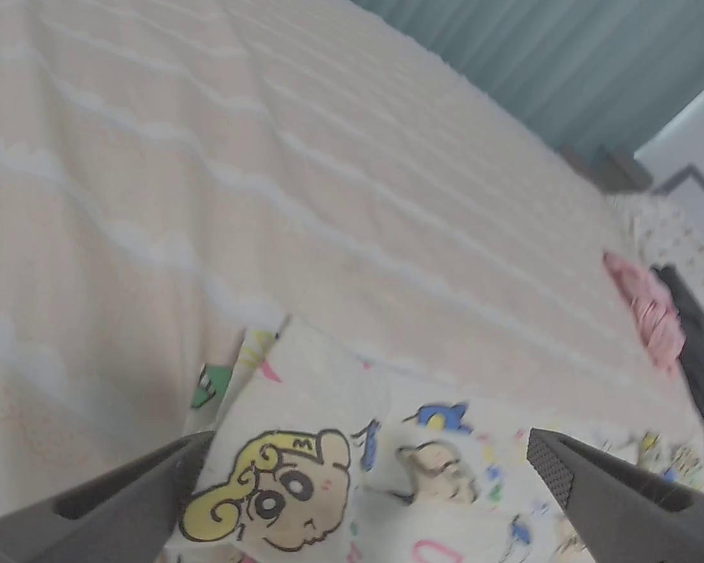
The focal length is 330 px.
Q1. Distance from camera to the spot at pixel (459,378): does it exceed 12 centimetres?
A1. yes

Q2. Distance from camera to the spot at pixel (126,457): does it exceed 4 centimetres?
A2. yes

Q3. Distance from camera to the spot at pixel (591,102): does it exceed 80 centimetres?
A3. yes

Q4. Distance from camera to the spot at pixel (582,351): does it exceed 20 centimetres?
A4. yes

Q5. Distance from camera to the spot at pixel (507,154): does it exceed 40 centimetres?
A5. yes

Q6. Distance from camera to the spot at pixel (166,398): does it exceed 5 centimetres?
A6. yes

